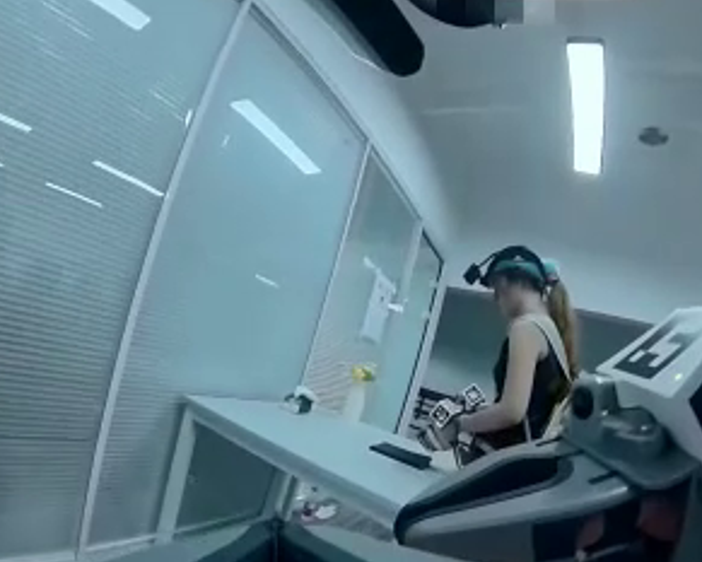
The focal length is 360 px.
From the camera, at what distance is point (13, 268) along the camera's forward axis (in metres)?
0.727

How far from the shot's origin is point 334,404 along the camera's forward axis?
226.6 cm

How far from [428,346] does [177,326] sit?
2.913 metres

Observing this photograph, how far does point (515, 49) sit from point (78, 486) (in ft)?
11.891

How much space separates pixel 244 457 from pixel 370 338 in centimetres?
128.6

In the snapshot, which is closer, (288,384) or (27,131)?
(27,131)

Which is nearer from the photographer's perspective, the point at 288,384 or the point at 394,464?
the point at 394,464

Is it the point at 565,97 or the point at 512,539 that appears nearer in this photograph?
the point at 512,539

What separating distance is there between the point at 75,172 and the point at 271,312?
1.009 metres

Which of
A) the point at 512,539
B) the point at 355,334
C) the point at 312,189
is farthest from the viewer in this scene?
the point at 355,334

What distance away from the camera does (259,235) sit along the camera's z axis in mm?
1536

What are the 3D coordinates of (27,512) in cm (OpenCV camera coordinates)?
(-100.8, 70.7, 71.1)

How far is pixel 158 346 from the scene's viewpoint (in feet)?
3.764

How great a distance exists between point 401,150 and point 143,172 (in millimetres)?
2003

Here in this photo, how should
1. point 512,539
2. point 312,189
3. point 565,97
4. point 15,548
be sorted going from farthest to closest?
point 565,97, point 312,189, point 15,548, point 512,539

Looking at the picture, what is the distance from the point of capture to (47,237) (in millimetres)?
805

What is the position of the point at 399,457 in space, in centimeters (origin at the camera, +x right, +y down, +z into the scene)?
(19.5, 63.2, 124.1)

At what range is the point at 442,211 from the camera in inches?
141.54

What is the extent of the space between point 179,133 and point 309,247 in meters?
0.863

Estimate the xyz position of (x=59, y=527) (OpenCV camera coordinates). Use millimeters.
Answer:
(-975, 817, 799)

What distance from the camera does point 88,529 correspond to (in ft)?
2.883

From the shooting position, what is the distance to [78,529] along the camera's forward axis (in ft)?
2.812

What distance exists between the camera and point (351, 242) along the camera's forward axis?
86.55 inches
